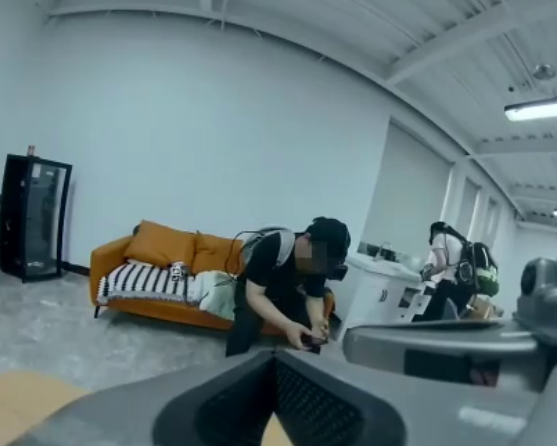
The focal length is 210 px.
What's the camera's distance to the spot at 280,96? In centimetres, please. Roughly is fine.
179 centimetres
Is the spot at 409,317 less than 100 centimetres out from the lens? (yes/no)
no
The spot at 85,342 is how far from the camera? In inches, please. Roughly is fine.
32 inches
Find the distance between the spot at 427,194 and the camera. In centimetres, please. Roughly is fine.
247 centimetres
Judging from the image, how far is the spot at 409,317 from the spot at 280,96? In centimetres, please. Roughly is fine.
258 centimetres
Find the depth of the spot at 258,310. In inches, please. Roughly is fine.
36 inches
